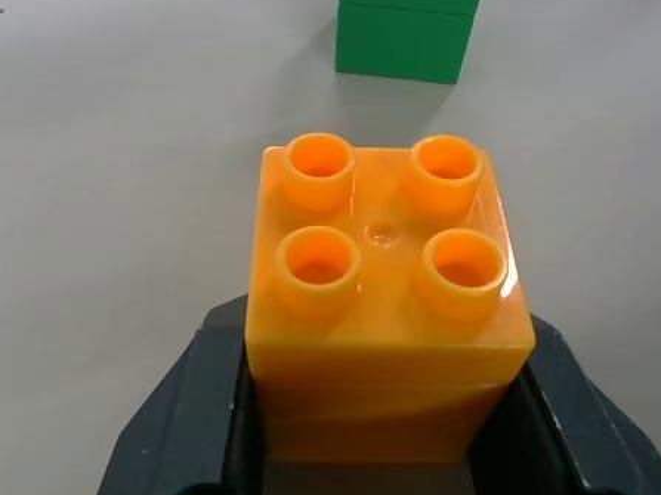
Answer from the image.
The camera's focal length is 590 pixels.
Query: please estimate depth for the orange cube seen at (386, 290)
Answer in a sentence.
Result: Seen from the camera, the orange cube seen at (386, 290) lies at a depth of 69 millimetres.
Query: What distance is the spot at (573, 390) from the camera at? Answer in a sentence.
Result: Judging by eye, the spot at (573, 390) is 68 millimetres from the camera.
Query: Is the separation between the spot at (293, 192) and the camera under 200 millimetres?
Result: Yes.
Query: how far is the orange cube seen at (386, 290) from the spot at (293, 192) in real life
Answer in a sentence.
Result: The orange cube seen at (386, 290) lies at a distance from the spot at (293, 192) of about 19 millimetres.
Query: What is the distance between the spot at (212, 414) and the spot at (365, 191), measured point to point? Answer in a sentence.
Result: The straight-line distance between the spot at (212, 414) and the spot at (365, 191) is 36 millimetres.
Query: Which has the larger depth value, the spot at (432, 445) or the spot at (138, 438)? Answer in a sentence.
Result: As for the spot at (432, 445) and the spot at (138, 438), the farther away is the spot at (432, 445).
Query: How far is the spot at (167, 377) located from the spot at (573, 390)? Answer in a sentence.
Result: Measured point to point, the spot at (167, 377) and the spot at (573, 390) are 48 millimetres apart.
